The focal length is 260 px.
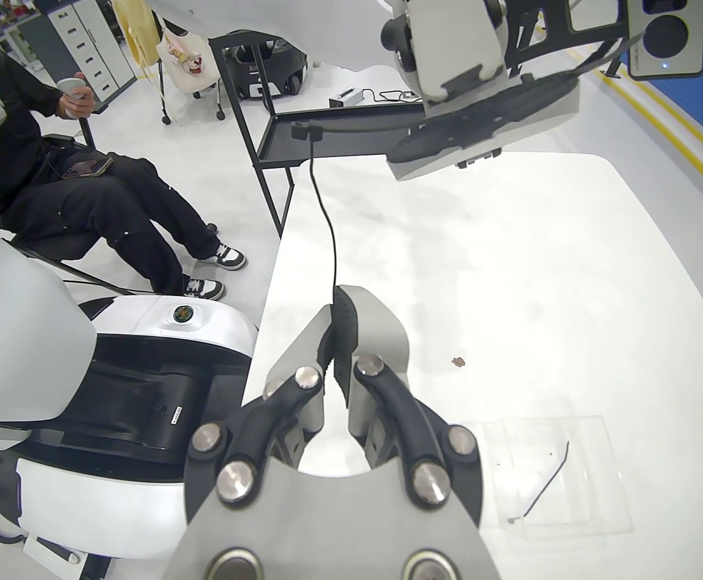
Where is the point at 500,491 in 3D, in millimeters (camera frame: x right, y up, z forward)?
(145, -179, 232)

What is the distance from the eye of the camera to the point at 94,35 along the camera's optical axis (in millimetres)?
1891

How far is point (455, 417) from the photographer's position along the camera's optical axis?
0.267 meters

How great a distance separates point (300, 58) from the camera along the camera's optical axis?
1523mm

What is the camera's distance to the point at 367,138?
0.823 meters

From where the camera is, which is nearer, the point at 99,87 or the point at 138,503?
the point at 138,503

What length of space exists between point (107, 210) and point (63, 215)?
0.418 feet

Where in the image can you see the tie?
[328,219]

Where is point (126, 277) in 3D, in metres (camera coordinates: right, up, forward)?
(-0.893, 0.066, 1.100)

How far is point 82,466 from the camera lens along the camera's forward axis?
1.582 feet

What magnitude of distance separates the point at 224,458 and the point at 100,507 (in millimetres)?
636

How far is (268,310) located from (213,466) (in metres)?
0.295

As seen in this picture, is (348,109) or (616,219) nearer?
(616,219)

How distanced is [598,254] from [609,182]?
18.8 centimetres

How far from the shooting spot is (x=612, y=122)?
147.5cm

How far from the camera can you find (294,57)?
58.65 inches

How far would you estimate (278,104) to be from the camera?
164.9cm

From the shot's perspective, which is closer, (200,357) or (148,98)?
(200,357)
